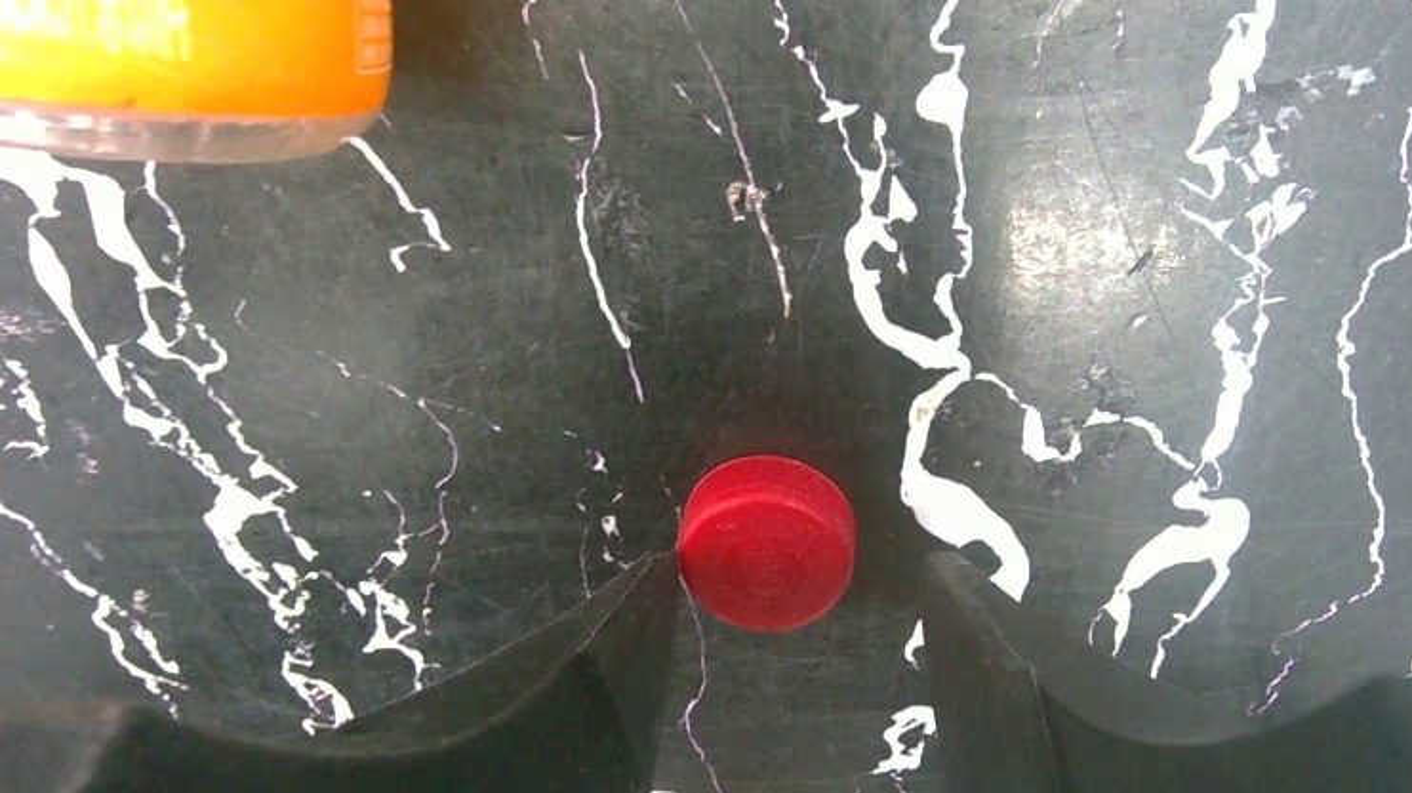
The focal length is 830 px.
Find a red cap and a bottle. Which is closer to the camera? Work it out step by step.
Red cap: pixel (765, 525), depth ~ 14.1 cm
Bottle: pixel (170, 81), depth ~ 6.9 cm
Compare the depths: 6.9 < 14.1
Closer to the camera: bottle
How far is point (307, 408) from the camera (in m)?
0.15
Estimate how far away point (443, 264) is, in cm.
13.2
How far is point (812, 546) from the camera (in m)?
0.14
